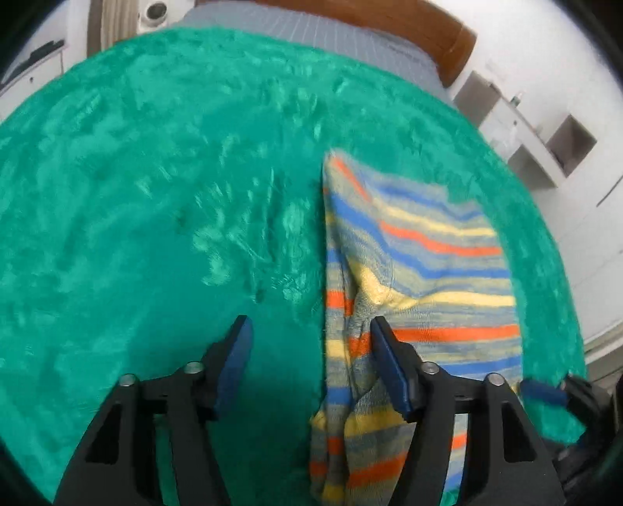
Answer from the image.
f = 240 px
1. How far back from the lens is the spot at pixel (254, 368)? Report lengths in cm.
~9.7 cm
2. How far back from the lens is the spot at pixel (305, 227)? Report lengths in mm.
~146 mm
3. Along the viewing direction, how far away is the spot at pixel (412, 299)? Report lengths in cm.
~12.7 cm
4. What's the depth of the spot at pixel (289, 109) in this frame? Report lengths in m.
~0.224 m
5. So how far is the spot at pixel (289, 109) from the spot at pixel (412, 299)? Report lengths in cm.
~22.3 cm
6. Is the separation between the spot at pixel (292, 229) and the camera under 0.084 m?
no
